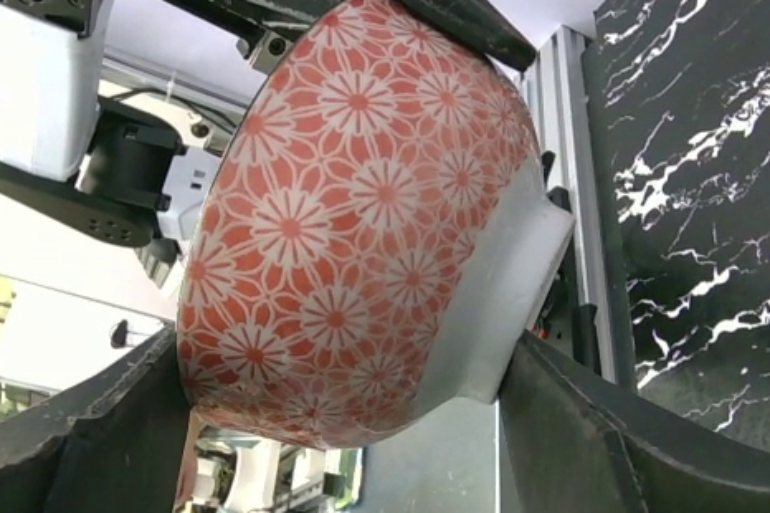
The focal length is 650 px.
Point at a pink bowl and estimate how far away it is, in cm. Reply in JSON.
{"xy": [379, 244], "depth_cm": 11.4}
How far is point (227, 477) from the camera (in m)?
1.131
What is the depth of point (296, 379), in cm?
12.2
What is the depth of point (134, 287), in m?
2.292
